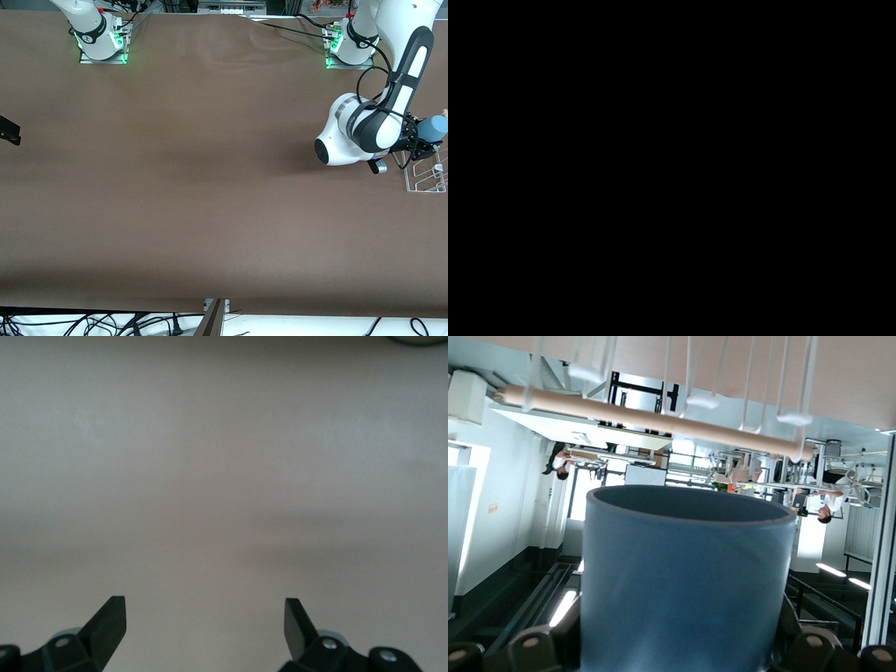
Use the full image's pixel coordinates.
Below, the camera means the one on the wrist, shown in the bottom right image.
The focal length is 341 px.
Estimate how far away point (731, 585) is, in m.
0.10
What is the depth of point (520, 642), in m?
0.11
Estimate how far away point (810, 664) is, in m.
0.09
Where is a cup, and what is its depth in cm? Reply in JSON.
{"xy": [686, 580], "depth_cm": 9.3}
